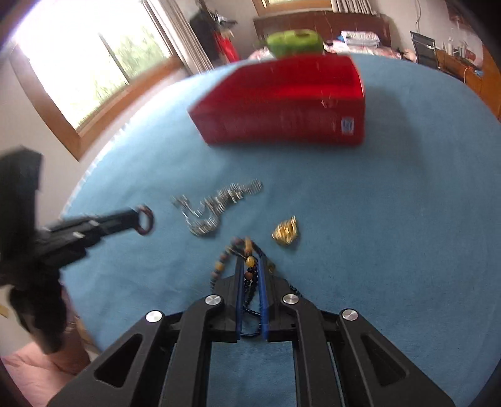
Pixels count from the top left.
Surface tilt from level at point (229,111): 88 deg
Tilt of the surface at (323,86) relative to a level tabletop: 3 deg
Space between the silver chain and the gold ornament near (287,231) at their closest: 5 centimetres
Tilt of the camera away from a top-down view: 39 deg
